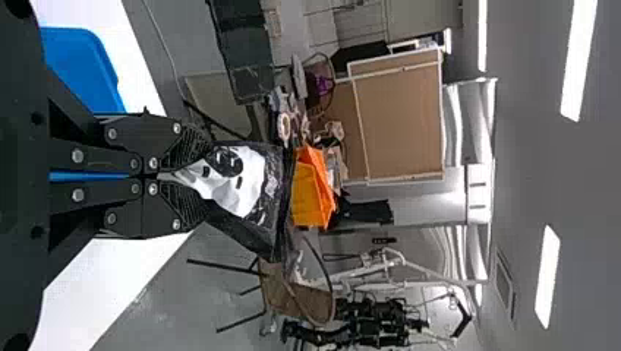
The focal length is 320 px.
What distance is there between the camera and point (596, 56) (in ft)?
7.992

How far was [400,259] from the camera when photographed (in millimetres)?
3446

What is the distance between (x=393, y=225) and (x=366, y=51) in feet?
8.924

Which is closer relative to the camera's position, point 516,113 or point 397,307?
point 397,307

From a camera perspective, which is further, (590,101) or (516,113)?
(516,113)

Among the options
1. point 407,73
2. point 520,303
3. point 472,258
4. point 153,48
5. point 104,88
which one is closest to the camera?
point 104,88

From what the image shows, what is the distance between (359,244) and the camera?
16.904ft

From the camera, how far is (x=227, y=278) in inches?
90.23

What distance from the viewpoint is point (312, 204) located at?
1.424m

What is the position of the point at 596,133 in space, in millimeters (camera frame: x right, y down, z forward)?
(2311, -332, 2583)

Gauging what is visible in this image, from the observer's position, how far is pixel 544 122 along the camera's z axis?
3.283 meters

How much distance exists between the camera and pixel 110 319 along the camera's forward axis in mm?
508

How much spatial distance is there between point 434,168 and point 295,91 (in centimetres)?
268.1

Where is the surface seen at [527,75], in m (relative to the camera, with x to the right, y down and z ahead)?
(2.362, -1.100, 3.491)

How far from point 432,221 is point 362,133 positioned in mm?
2182

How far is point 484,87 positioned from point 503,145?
2.782 ft

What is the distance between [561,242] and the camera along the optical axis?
125.64 inches

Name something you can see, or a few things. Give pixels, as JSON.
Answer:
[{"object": "package", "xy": [245, 187]}]
